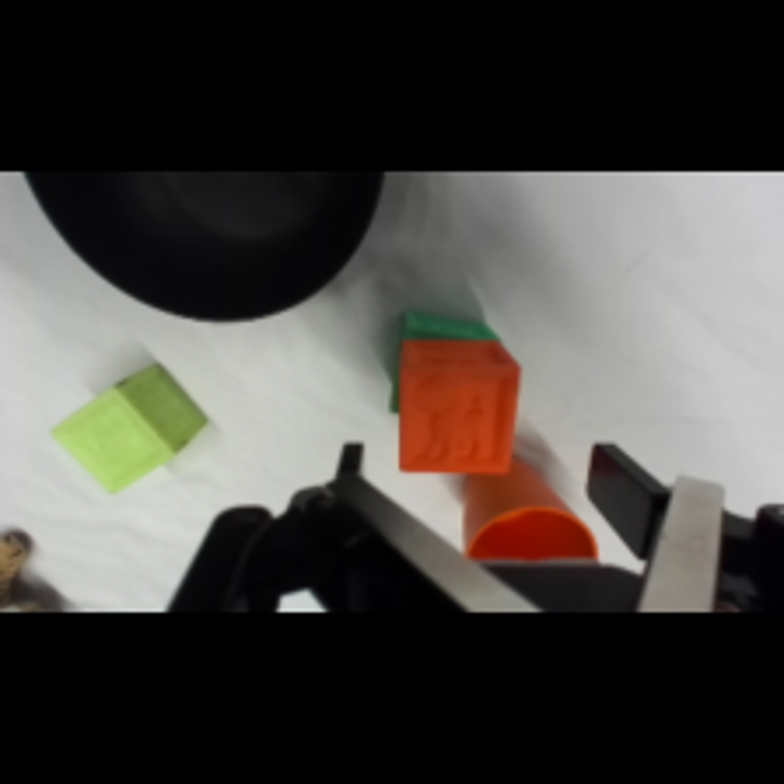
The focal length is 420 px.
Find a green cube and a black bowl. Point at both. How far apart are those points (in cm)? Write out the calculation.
Green cube: pixel (134, 428), depth ≈ 26.0 cm
Black bowl: pixel (211, 246), depth ≈ 26.5 cm
Difference in the image plane ≈ 12.2 cm
Depth difference = 26.5 − 26.0 = 0.5 cm
Total distance = √(difference in the image plane² + depth difference²) = √(12.2² + 0.5²) = 12.2 cm
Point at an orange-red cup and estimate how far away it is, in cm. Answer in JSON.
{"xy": [519, 509], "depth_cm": 23.8}
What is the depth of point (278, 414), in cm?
30.9
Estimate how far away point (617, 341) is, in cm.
28.9
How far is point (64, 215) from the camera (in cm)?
21.3
